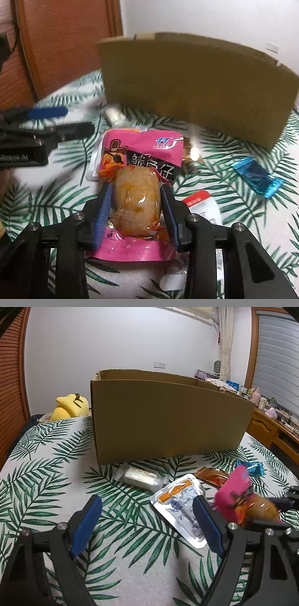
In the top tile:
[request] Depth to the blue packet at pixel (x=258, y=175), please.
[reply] 14.9 cm.
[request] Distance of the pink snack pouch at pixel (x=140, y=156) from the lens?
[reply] 12.7 cm.
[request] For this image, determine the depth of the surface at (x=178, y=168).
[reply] 13.1 cm.
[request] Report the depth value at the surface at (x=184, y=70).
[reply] 18.0 cm.
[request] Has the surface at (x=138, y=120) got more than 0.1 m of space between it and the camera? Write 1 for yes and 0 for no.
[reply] 1
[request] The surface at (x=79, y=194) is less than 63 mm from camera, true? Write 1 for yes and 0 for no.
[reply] 0
